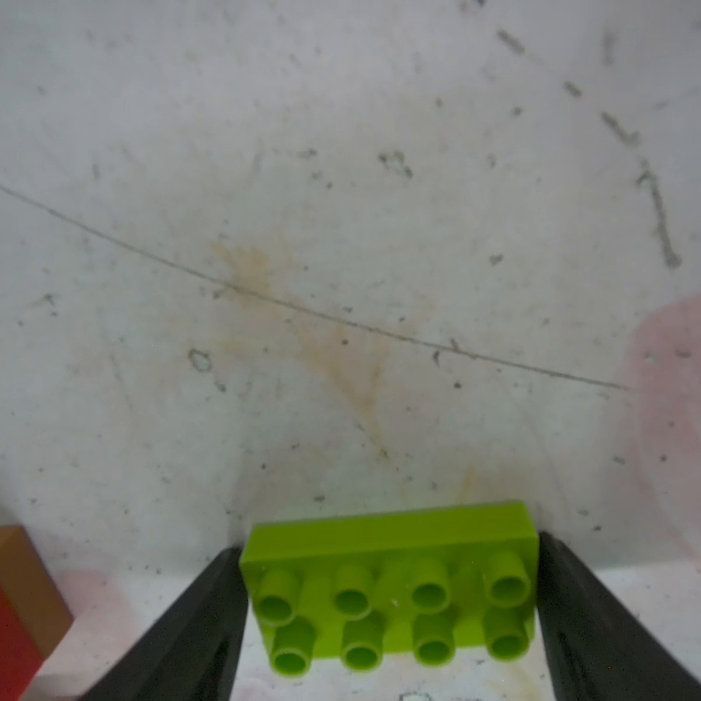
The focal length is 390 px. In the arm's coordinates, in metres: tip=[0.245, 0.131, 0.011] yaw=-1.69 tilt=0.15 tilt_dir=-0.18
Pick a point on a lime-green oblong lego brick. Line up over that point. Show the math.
Lime-green oblong lego brick: pixel (390, 601)
Where the gripper would land: (389, 567)
Error right in the image ≈ 0.000 m
Error up in the image ≈ -0.002 m
Image right, in the arm's axes = (cos(yaw), sin(yaw)) = (cos(-1.69), sin(-1.69)) = (-0.119, -0.993)
Image up, in the arm's axes = (-sin(yaw), cos(yaw)) = (0.993, -0.119)
Move = error right × image right + error up × image up = 0.000 × (-0.119, -0.993) + (-0.002) × (0.993, -0.119) = (-0.002, 0.000) m
Goal = tip + move = (0.245, 0.131) + (-0.002, 0.000) = (0.243, 0.131) m
Distance to move = √((-0.002)² + 0.000²) = 0.002 m
Lined up before moving (within 0.02 m)? 0.002 < 0.02, so yes
